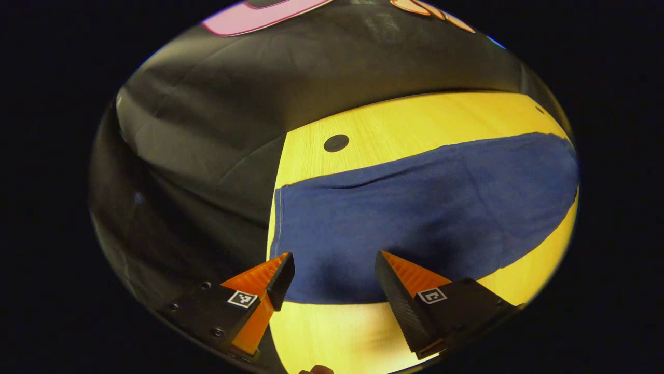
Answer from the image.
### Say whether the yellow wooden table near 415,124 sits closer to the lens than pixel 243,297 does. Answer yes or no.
no

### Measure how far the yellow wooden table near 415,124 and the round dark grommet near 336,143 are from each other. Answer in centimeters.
16.3 cm

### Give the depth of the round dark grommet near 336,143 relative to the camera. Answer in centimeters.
30.7 cm

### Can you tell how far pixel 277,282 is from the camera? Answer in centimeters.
9.4 cm

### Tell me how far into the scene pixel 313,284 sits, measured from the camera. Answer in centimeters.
16.3 cm

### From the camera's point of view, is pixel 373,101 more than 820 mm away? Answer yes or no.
no

